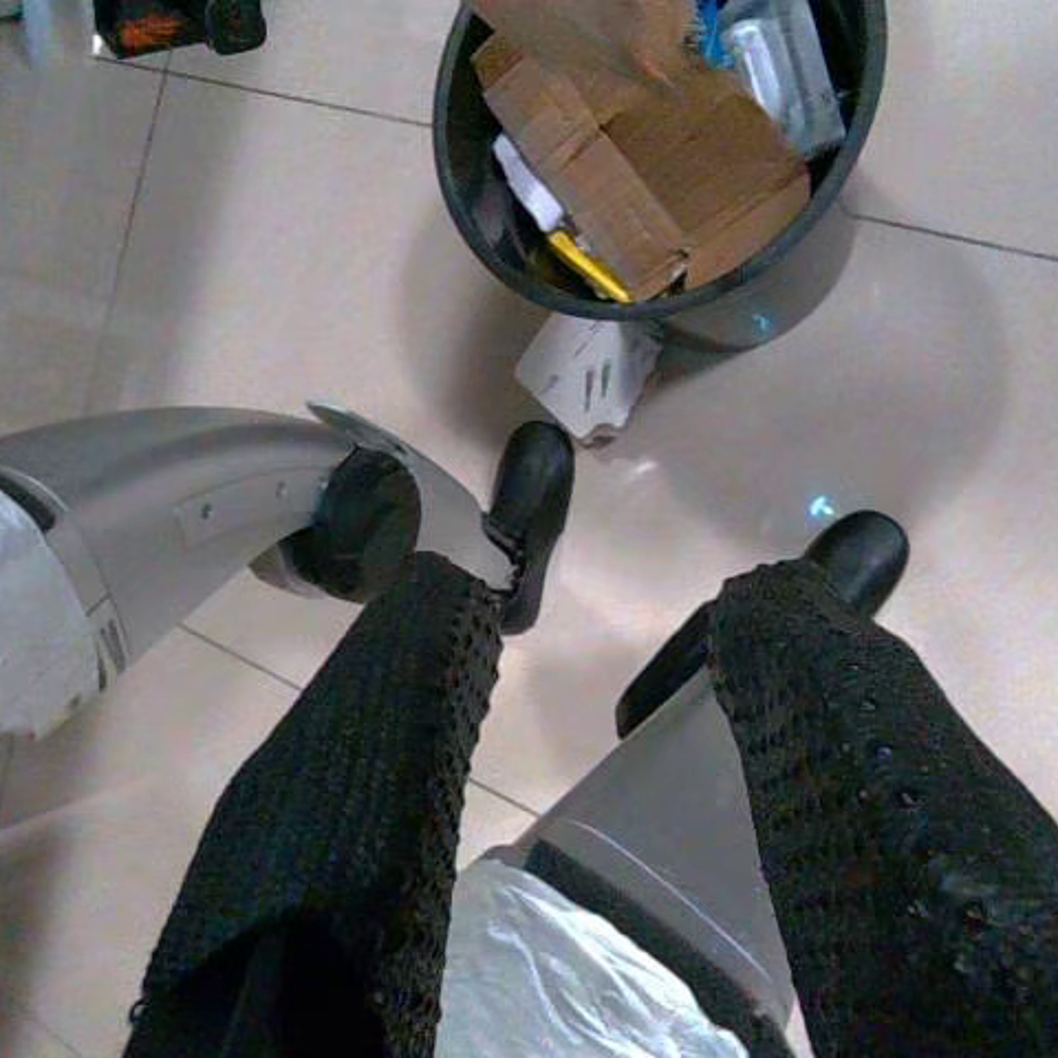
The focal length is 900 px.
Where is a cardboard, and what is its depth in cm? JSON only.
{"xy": [679, 177], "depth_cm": 52.0}
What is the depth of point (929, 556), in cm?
63.1
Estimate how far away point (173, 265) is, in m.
0.889
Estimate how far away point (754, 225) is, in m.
0.510
